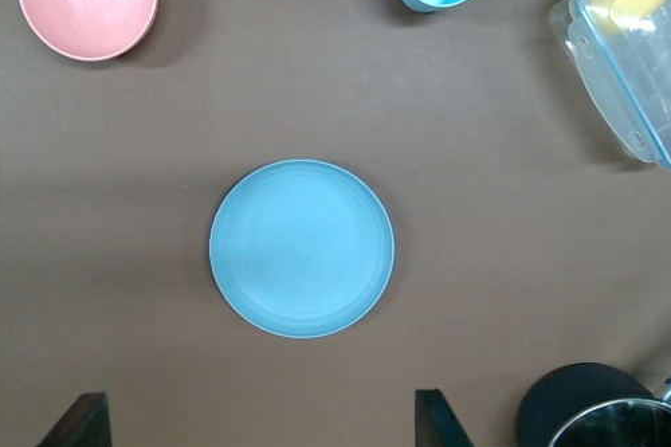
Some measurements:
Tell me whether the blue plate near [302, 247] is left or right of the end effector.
The answer is right.

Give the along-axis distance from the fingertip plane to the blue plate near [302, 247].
Around 41.2 cm to go.

